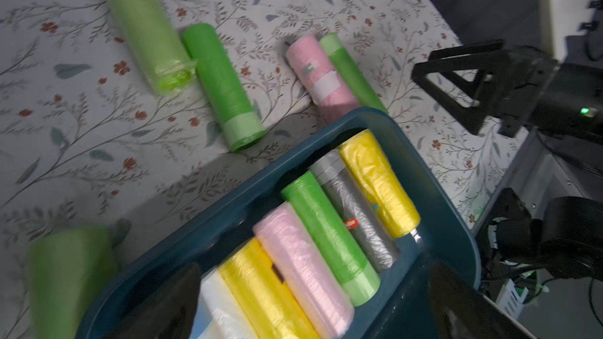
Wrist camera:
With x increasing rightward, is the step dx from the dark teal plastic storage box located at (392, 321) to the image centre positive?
no

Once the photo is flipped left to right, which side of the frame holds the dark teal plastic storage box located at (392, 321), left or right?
left

